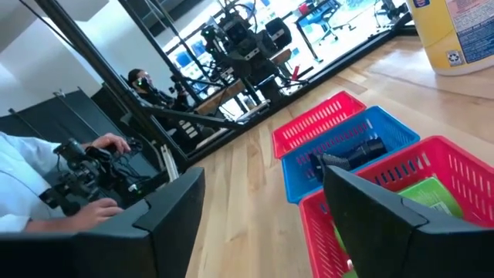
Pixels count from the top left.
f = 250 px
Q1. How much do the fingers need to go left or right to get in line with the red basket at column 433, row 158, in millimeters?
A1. right 172mm

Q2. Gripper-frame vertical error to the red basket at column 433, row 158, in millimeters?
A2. down 48mm

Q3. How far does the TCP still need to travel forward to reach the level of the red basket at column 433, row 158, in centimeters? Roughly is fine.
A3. 12cm

